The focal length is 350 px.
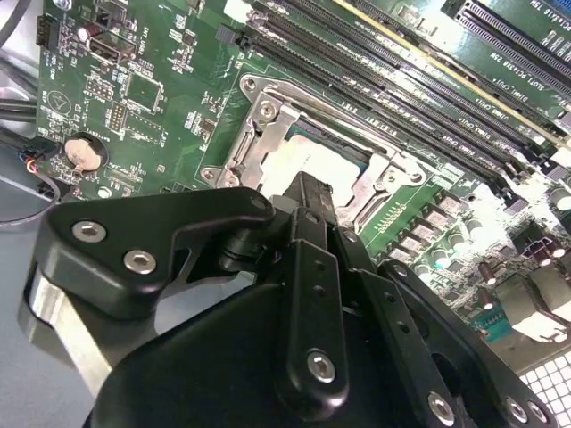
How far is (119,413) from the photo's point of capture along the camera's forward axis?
49 millimetres

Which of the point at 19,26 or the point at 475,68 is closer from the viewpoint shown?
the point at 475,68

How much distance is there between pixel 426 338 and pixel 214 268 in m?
0.065

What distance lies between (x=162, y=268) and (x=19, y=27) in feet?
0.606

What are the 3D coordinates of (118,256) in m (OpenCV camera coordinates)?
(-0.033, 0.009, 0.070)

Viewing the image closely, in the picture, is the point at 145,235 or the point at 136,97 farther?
the point at 136,97

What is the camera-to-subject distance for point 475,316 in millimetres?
236

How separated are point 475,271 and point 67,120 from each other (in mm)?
250

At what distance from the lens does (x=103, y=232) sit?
0.073 m

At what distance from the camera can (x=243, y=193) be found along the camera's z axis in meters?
0.111

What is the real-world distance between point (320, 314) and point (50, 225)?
58 millimetres

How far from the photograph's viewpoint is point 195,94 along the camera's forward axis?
17.2 cm

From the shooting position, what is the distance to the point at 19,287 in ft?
0.566

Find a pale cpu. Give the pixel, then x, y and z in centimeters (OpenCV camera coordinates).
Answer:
[298,164], at (0.7, -2.4, 17.8)

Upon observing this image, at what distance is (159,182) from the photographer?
0.206 metres

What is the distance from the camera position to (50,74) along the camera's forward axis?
17.6 cm

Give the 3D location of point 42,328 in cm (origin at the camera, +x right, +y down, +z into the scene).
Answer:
(-5.2, 2.5, 7.6)
